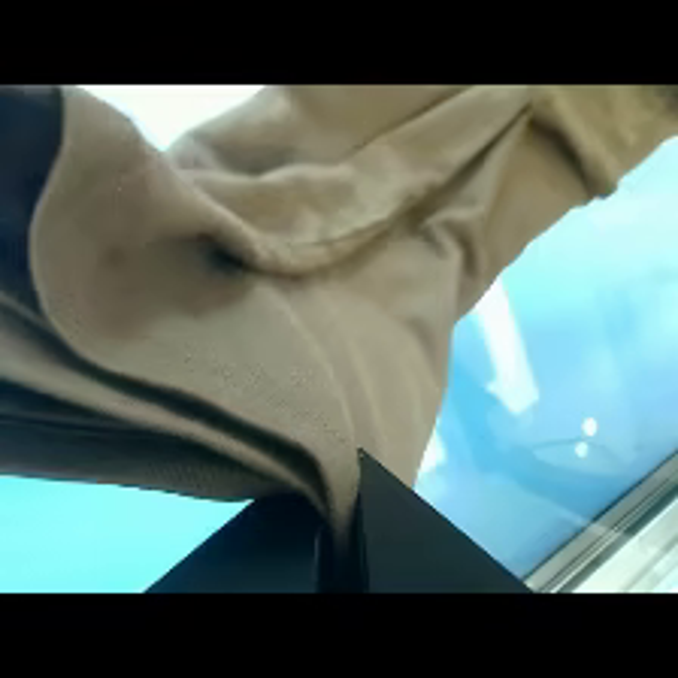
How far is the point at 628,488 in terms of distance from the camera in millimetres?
538

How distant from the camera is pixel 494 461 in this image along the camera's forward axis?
47.3 centimetres

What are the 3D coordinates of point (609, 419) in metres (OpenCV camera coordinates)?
(0.214, 0.050, 0.529)

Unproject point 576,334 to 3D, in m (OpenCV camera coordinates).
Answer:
(0.183, -0.011, 0.510)

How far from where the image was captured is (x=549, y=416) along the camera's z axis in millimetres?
499

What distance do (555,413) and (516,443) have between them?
0.137 ft

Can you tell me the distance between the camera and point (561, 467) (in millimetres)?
505

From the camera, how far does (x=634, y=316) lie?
53.8 centimetres

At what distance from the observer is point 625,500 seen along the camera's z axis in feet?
1.750

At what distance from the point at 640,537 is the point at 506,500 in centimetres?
12.9

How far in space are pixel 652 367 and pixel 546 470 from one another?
5.05 inches

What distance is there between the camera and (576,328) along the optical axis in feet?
1.673

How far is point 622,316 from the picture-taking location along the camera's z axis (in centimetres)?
53.2

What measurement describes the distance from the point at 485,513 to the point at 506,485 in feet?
0.084

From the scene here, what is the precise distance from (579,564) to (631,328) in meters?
0.175

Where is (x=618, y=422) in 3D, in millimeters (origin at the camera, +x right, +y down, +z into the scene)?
(222, 53, 534)

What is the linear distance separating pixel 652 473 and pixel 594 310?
138mm

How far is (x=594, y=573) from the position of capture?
1.665 ft
